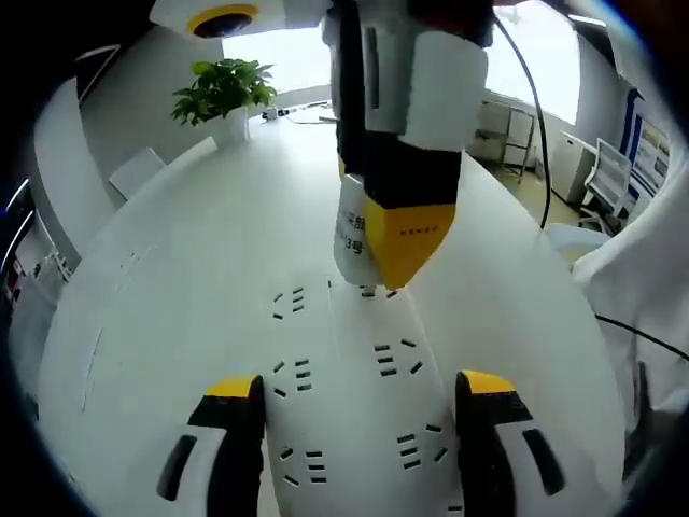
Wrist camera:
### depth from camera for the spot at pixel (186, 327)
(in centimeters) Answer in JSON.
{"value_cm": 15}

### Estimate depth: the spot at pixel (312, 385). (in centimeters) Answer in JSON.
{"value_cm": 9}

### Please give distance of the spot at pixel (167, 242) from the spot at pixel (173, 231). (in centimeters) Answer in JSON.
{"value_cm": 3}

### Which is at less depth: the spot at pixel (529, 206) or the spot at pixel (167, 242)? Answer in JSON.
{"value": "spot at pixel (167, 242)"}

